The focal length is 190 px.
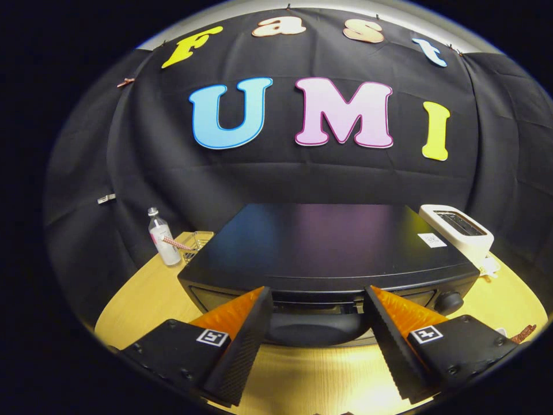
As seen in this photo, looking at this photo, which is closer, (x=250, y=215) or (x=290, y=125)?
(x=250, y=215)

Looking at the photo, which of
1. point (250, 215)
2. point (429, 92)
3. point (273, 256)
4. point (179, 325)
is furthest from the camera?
point (429, 92)

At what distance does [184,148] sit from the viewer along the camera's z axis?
63.2 centimetres

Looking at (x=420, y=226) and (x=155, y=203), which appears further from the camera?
(x=155, y=203)

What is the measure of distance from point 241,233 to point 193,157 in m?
0.546

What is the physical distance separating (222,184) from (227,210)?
0.112 meters

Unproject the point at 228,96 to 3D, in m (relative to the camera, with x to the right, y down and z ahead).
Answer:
(-0.203, -0.461, 0.564)

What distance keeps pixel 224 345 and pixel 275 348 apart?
24.5cm

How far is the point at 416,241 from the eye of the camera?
177mm

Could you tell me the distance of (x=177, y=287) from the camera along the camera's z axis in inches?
14.91

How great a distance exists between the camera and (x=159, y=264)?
0.473 metres

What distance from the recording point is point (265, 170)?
2.108 ft

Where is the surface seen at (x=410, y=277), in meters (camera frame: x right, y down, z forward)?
(0.116, 0.072, 0.125)

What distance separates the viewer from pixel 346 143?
23.04 inches

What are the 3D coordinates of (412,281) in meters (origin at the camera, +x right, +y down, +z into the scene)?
(0.115, 0.075, 0.120)

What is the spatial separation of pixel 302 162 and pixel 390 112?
15.93 inches

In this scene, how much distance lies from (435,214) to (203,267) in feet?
1.489

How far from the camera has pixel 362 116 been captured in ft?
1.786

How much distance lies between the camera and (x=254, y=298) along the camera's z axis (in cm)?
12.3

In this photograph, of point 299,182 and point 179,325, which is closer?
point 179,325

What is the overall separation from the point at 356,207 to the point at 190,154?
0.621 metres

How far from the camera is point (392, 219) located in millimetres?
242

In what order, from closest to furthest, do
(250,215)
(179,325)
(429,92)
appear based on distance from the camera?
(179,325) → (250,215) → (429,92)
